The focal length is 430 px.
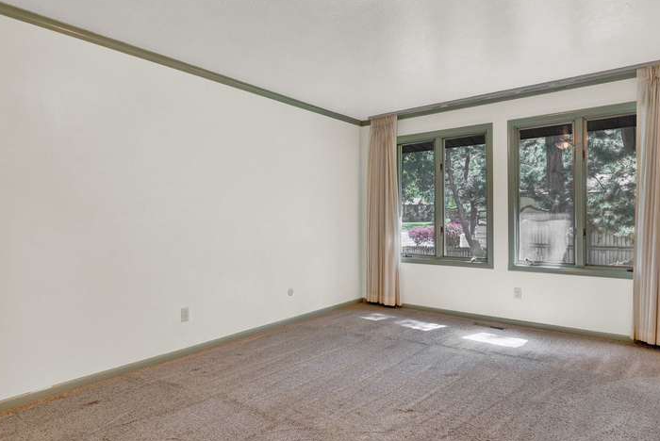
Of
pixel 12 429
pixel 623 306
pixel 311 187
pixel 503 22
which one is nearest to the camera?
pixel 12 429

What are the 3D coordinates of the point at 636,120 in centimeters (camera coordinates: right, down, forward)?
(289, -94, 402)

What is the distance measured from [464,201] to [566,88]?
1618 mm

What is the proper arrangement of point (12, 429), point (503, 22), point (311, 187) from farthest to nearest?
point (311, 187)
point (503, 22)
point (12, 429)

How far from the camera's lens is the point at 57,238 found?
10.0ft

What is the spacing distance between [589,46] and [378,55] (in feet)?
5.64

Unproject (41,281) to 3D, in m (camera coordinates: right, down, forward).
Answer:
(-1.94, 0.41, 2.96)

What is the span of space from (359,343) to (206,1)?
3114 millimetres

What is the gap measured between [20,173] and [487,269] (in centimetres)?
448

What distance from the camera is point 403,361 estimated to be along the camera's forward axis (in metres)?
3.63

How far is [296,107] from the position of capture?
5.04m

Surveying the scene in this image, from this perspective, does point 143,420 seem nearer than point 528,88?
Yes

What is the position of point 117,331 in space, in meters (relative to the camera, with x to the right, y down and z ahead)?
(-1.64, 0.86, 3.37)

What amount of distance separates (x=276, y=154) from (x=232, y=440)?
10.1 feet

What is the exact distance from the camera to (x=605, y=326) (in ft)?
13.7

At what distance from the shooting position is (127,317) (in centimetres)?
344

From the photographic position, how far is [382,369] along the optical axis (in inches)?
135

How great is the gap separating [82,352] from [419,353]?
2677 mm

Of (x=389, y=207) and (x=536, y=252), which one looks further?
(x=389, y=207)

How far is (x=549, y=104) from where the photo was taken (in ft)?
14.9

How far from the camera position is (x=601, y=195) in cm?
433

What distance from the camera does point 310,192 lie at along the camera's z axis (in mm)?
5218

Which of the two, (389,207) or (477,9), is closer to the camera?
(477,9)
